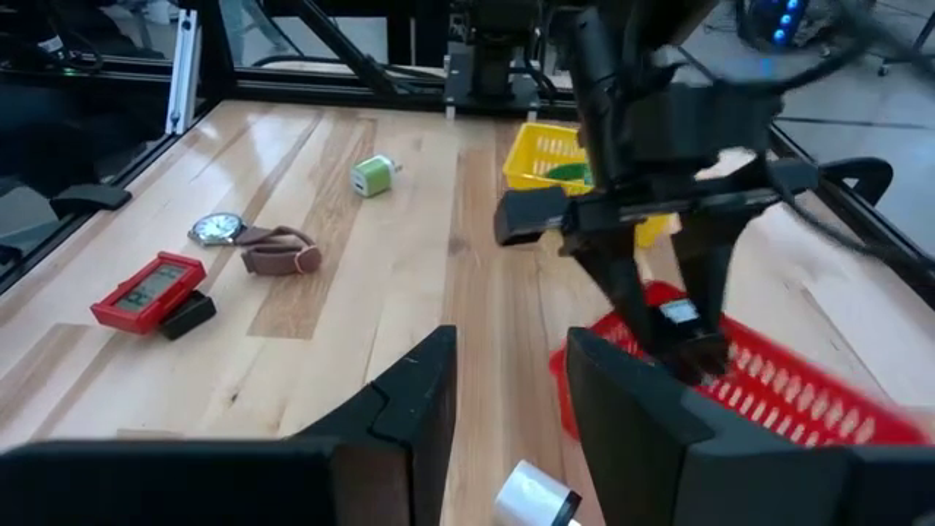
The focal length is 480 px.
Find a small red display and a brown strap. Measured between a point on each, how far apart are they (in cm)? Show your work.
Small red display: pixel (135, 307), depth ≈ 30.5 cm
Brown strap: pixel (273, 257), depth ≈ 36.2 cm
Offset in the image plane ≈ 7.6 cm
Depth offset = 36.2 − 30.5 = 5.7 cm
Total distance = √(offset in the image plane² + depth offset²) = √(7.6² + 5.7²) = 9.5 cm
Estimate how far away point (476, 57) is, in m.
0.598
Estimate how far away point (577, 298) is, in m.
0.374
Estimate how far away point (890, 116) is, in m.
3.052
